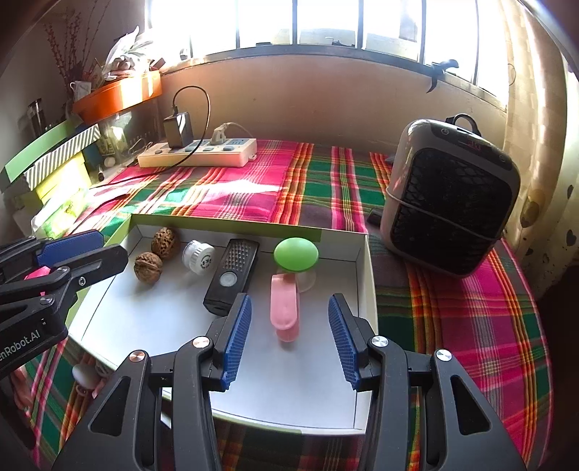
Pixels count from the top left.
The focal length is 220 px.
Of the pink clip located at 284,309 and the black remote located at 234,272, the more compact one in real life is the pink clip.
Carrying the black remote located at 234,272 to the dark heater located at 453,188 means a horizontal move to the right in the frame.
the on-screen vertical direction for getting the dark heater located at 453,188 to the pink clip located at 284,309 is down
